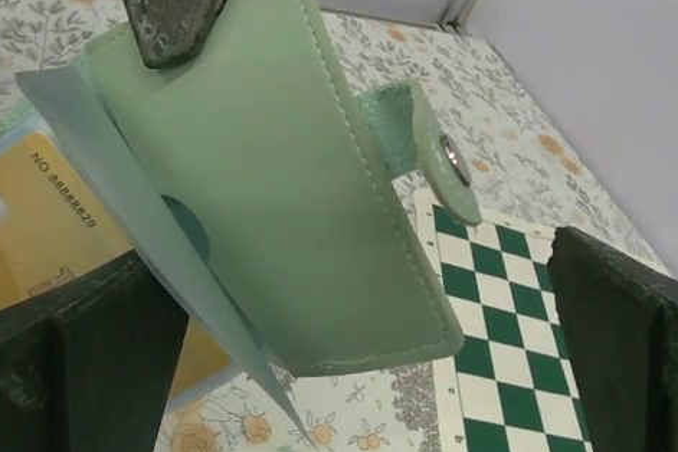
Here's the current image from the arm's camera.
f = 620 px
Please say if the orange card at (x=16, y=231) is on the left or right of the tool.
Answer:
left
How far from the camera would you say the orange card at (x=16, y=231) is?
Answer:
approximately 16.5 cm
